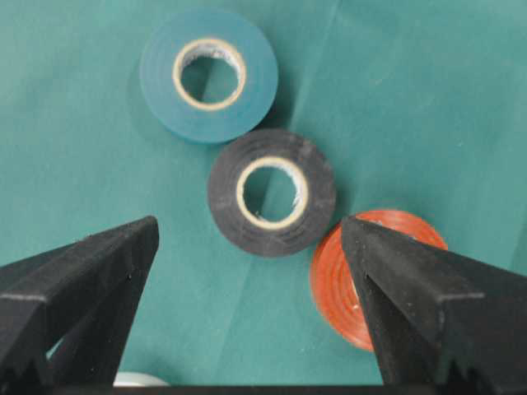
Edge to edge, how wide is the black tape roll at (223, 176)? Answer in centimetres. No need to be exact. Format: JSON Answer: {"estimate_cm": 6}
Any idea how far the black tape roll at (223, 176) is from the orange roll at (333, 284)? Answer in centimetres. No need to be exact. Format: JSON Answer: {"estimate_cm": 8}
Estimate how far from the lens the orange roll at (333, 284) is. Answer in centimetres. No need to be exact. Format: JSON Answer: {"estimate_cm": 27}
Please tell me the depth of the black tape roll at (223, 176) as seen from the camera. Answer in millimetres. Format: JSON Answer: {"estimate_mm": 265}
